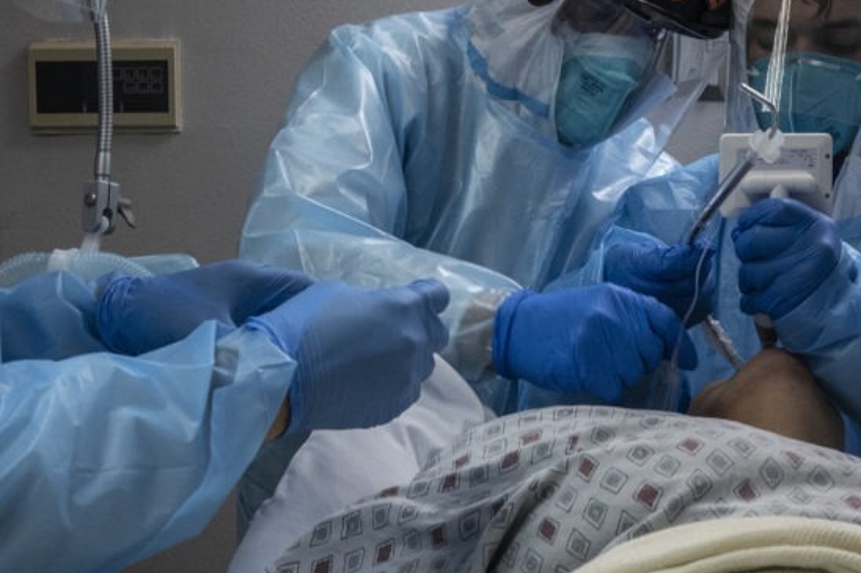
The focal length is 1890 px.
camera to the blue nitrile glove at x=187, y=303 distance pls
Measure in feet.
5.5 feet

